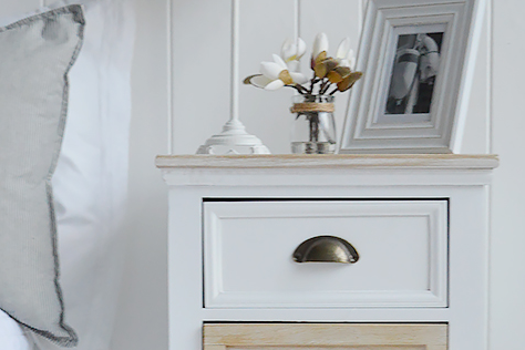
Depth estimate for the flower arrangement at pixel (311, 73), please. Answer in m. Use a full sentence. The flower arrangement at pixel (311, 73) lies at roughly 2.108m from the camera.
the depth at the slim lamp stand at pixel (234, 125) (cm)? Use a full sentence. The estimated depth of the slim lamp stand at pixel (234, 125) from the camera is 201.0cm.
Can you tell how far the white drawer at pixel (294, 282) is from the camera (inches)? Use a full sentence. The range from the camera to the white drawer at pixel (294, 282) is 73.2in.
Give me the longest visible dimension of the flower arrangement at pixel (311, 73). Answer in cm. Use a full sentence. The real-world length of the flower arrangement at pixel (311, 73) comes to approximately 14.0cm.
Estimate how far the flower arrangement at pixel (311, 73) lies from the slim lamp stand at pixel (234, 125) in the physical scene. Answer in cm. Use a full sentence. Between the slim lamp stand at pixel (234, 125) and the flower arrangement at pixel (311, 73), the distance is 15.9cm.
